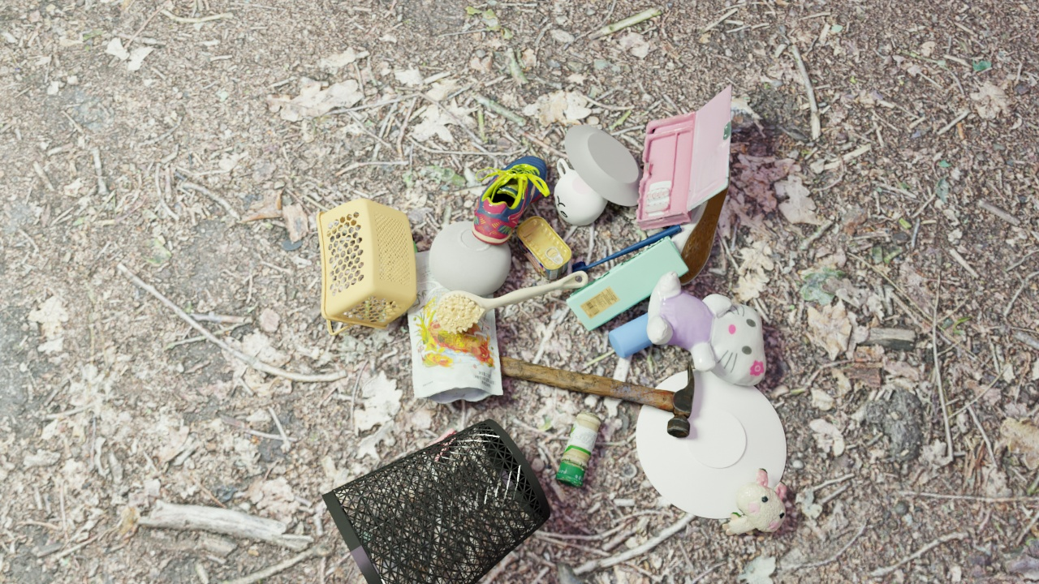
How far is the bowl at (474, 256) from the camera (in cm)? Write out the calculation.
Edge pixels: (428, 258), (511, 258)
Physical span parallel to the image plane ~ 13.3 cm
Span in the image = 511 - 428 = 83 px
Focal length ~ 740 px
Depth = focal length * physical span / span in the image = 740 * 13.3 / 83 = 118.6 cm
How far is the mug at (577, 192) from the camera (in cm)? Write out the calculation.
Edge pixels: (556, 162), (604, 209)
Physical span parallel to the image plane ~ 11.3 cm
Span in the image = sqrt((604 - 556)**2 + (209 - 162)**2) = 67 px
Depth = focal length * physical span / span in the image = 740 * 11.3 / 67 = 124.8 cm
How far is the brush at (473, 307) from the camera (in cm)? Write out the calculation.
Edge pixels: (435, 308), (585, 285)
Physical span parallel to the image plane ~ 23.6 cm
Span in the image = sqrt((585 - 435)**2 + (308 - 285)**2) = 152 px
Depth = focal length * physical span / span in the image = 740 * 23.6 / 152 = 114.9 cm
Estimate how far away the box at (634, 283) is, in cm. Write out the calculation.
Edge pixels: (575, 315), (679, 252)
Physical span parallel to the image plane ~ 18.9 cm
Span in the image = sqrt((679 - 575)**2 + (315 - 252)**2) = 122 px
Depth = focal length * physical span / span in the image = 740 * 18.9 / 122 = 114.6 cm
